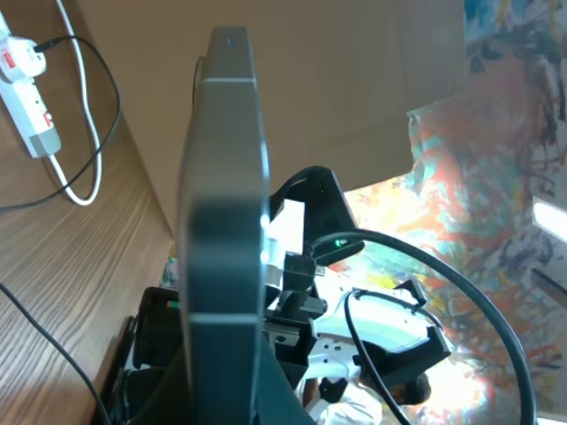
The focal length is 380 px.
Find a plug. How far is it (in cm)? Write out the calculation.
Position in the image: (20, 60)
Endpoints: (0, 67), (35, 49)
Apparent size = √((35 - 0)² + (67 - 49)²) = 39 px
Actual size ≈ 4.7 cm
Depth = focal length × actual size / apparent size = 380 × 4.7 / 39 = 45.8 cm
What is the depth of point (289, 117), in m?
0.907
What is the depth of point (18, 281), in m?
0.439
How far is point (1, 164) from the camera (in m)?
0.460
